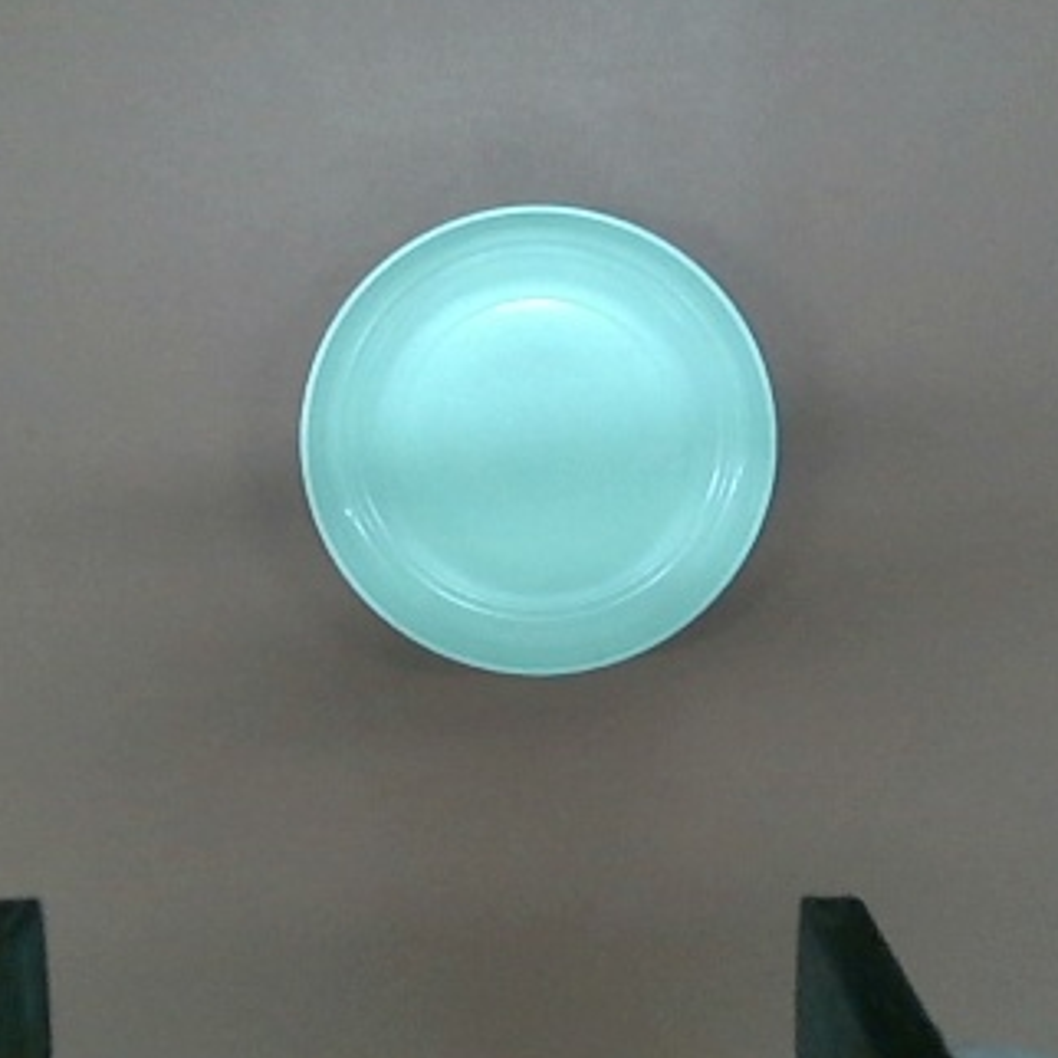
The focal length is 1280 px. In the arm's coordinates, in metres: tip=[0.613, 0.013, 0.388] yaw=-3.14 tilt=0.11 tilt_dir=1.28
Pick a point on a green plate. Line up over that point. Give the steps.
Green plate: at (537, 428)
Going straight down, the gripper lands at: (510, 416)
Offset right in the image ≈ 0.011 m
Offset up in the image ≈ -0.005 m
Image right, in the arm's axes = (cos(yaw), sin(yaw)) = (cos(-3.14), sin(-3.14)) = (-1.000, -0.002)
Image up, in the arm's axes = (-sin(yaw), cos(yaw)) = (0.002, -1.000)
Move = offset right × image right + offset up × image up = 0.011 × (-1.000, -0.002) + (-0.005) × (0.002, -1.000) = (-0.011, 0.005) m
Target = tip + move = (0.613, 0.013) + (-0.011, 0.005) = (0.602, 0.018) m
Length of the move = √((-0.011)² + 0.005²) = 0.012 m
Lined up before moving (within 0.02 m)? 0.012 < 0.02, so yes
